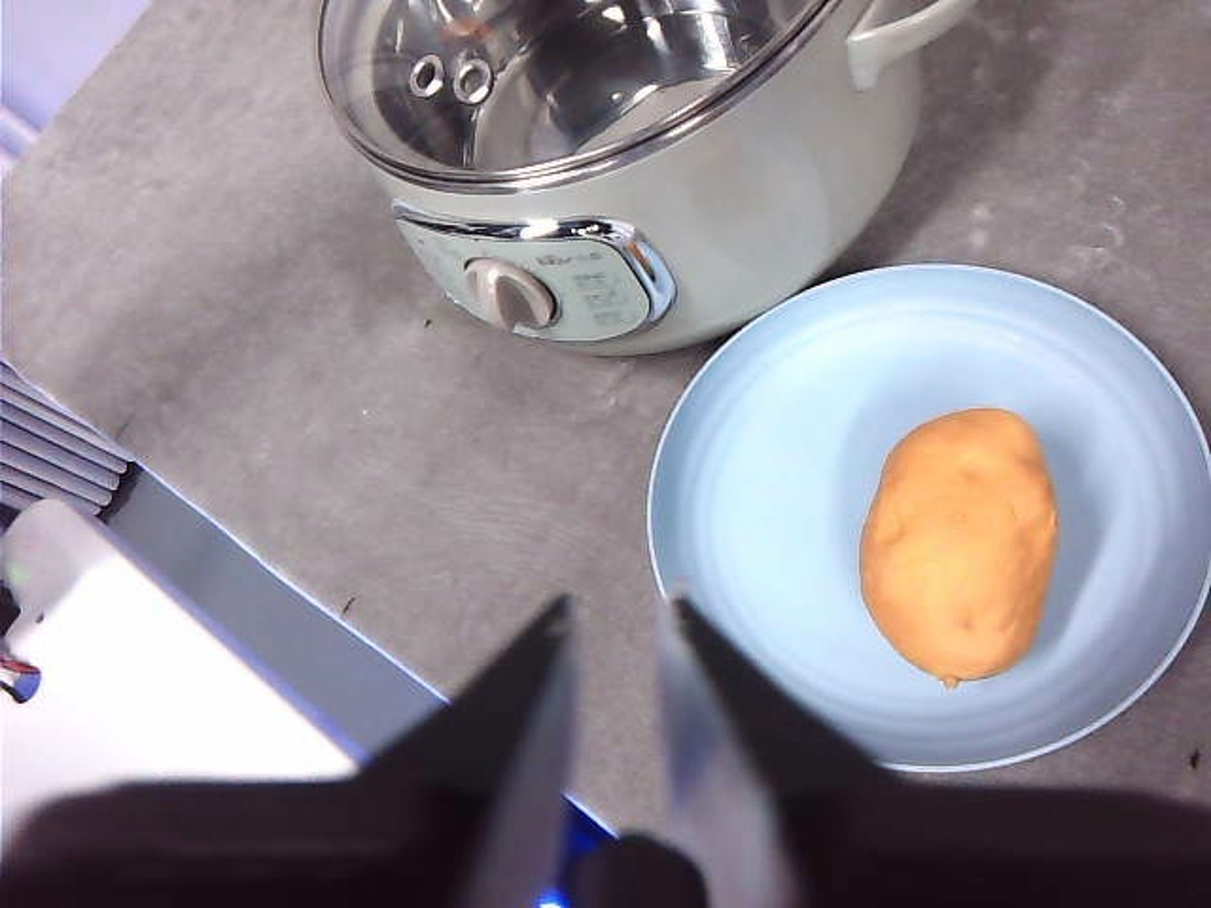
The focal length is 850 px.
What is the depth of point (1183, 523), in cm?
29.9
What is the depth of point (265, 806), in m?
0.055
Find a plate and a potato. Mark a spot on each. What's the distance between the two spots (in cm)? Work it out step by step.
Plate: at (780, 436), depth ≈ 36.9 cm
Potato: at (960, 528), depth ≈ 27.3 cm
Gap in the image plane ≈ 5.0 cm
Depth gap = 36.9 - 27.3 = 9.6 cm
Distance = √(gap in the image plane² + depth gap²) = √(5.0² + 9.6²) = 10.8 cm
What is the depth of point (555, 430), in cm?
41.6
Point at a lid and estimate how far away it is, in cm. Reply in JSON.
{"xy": [451, 89], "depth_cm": 39.8}
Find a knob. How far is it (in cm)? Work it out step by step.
Location: (511, 297)
Edge pixels: (464, 274), (553, 319)
Apparent span = √((553 - 464)² + (319 - 274)²) = 100 px
Actual span ≈ 4.0 cm
Distance from the camera = focal length × actual span / apparent span = 850 × 4.0 / 100 = 34.0 cm
